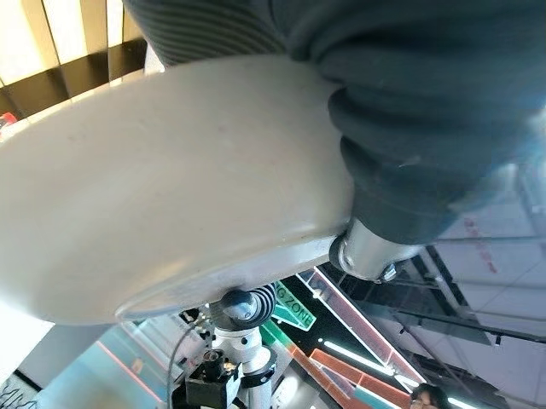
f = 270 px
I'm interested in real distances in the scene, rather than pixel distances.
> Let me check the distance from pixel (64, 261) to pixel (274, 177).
roughly 94 mm
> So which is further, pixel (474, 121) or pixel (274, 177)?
pixel (274, 177)
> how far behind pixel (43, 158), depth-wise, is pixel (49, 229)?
roughly 22 mm
